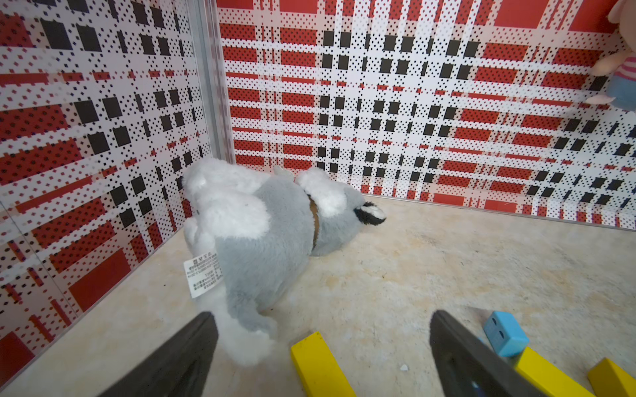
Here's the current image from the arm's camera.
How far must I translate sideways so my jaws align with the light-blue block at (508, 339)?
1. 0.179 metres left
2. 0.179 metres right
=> 2
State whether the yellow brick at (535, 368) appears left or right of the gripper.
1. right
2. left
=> 1
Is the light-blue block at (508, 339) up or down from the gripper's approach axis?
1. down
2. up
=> 1
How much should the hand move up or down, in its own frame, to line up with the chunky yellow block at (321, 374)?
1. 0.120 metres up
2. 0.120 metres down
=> 2
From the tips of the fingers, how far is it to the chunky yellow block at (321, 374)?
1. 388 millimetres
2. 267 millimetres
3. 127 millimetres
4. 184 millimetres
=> 3
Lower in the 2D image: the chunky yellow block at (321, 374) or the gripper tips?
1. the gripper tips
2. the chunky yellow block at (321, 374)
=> 2
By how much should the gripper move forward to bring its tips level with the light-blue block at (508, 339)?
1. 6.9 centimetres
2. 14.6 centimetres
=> 1
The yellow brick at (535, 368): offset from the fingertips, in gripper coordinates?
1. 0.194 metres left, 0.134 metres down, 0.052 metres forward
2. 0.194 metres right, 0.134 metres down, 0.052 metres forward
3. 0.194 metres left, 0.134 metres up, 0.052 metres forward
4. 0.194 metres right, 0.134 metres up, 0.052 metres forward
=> 2
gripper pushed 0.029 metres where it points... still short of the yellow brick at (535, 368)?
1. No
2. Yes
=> 2
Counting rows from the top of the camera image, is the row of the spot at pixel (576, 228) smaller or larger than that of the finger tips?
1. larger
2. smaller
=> 2
